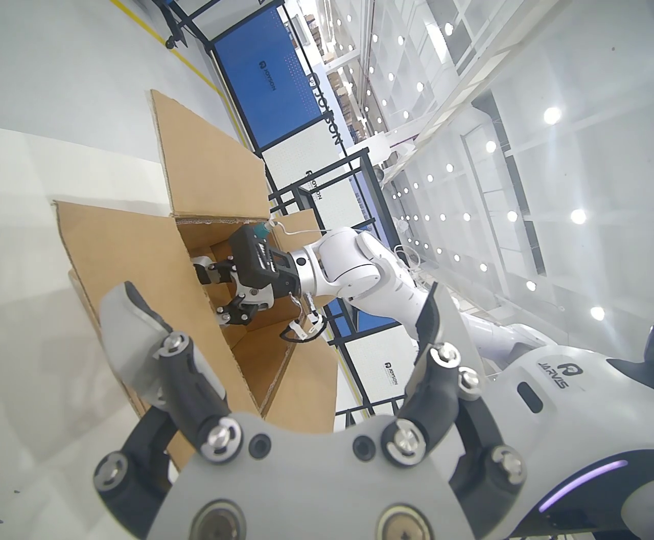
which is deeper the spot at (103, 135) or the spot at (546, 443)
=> The spot at (103, 135).
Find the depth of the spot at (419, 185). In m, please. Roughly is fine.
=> 6.48m.
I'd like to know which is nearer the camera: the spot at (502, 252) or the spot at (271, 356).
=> The spot at (271, 356).
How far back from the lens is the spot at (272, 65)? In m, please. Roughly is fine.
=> 2.80m.
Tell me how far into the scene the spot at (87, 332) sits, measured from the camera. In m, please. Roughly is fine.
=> 0.26m.
